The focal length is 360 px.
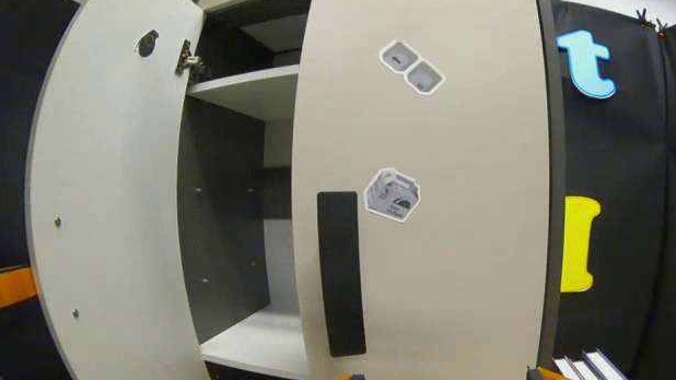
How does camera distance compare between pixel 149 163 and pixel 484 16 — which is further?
pixel 149 163

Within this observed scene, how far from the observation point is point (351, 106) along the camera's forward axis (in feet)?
1.017

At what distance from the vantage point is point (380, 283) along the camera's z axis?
306mm

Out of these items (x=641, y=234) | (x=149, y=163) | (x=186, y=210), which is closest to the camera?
(x=149, y=163)

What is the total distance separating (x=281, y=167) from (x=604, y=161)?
2.783 ft

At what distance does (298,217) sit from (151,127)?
0.282 metres

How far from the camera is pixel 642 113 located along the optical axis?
0.732 m

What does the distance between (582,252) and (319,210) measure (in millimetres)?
840

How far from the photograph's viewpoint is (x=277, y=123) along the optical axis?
72.7cm

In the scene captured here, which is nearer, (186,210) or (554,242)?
(554,242)

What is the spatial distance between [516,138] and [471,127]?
48 mm

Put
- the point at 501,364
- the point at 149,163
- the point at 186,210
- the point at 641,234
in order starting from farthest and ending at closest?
the point at 641,234, the point at 186,210, the point at 149,163, the point at 501,364

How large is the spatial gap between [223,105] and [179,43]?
165mm

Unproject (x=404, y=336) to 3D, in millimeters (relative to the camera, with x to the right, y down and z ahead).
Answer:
(57, 160, 304)

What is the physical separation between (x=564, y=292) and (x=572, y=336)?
176 mm

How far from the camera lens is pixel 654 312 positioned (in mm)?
676

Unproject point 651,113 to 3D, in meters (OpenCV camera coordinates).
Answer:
(0.918, -0.309, 0.723)

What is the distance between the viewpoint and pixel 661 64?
713 millimetres

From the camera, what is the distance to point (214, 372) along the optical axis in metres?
0.489

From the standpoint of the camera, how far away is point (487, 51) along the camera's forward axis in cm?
30.8

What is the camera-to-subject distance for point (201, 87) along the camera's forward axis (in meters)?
0.494

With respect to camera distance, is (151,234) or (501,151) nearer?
(501,151)

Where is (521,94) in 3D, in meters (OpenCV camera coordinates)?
(0.176, -0.114, 0.303)
